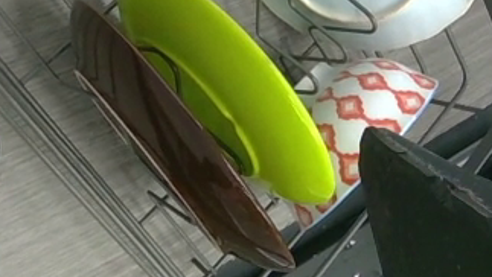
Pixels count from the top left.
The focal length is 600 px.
Using clock directions with 12 straight ahead, is the dark reddish-brown plate at (127, 85) nearer 9 o'clock or 3 o'clock for someone in front of the camera facing it?
3 o'clock
Would a gripper starting at the right edge of the image have more or less risk of hitting the dark reddish-brown plate at (127, 85) than one at the left edge?
Less
